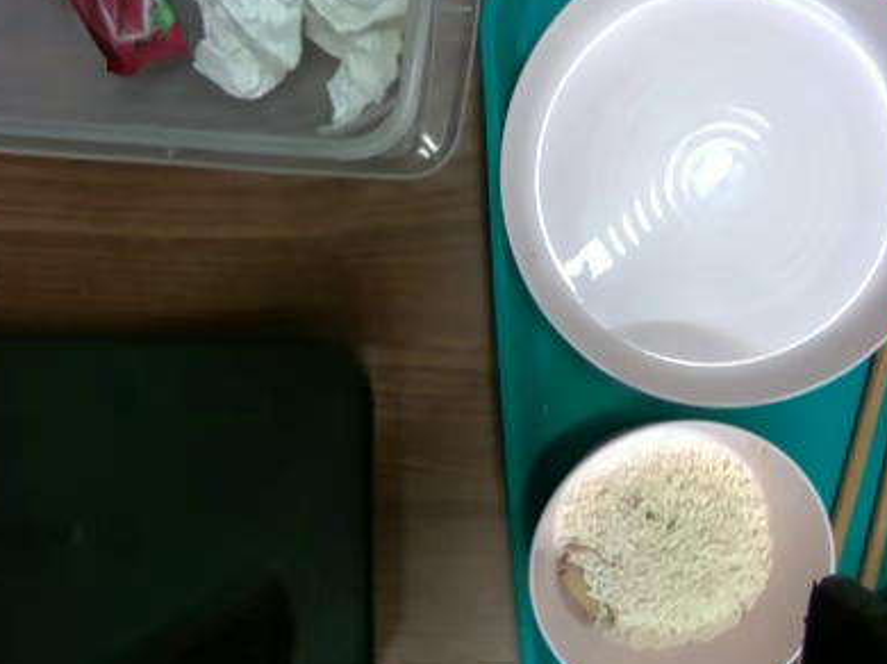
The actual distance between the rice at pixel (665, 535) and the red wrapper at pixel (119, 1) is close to 28.9 centimetres.
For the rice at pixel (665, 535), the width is 8.1 centimetres.
